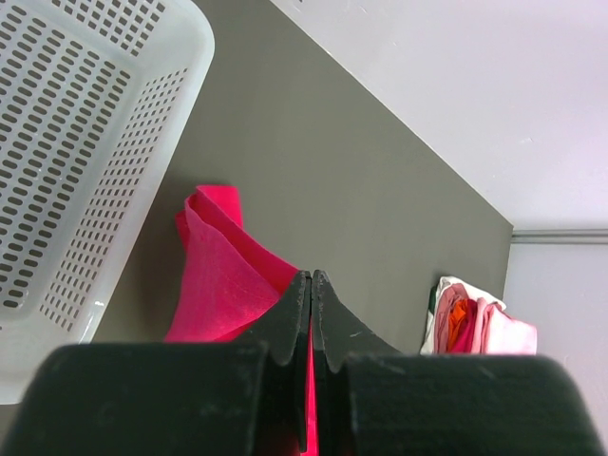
the surface at column 513, row 357 or the surface at column 144, row 147 nearer to camera the surface at column 513, row 357
How far is the surface at column 74, row 107 from where the picture was taken in cm? 35.6 centimeters
Need the farther of the surface at column 416, row 349 and the surface at column 490, row 58 from the camera. the surface at column 490, row 58
what depth is the surface at column 119, row 23 at
Answer in cm. 34.5 centimeters
What is the distance between the camera and the surface at column 307, row 75 in cm? 54.7 centimeters
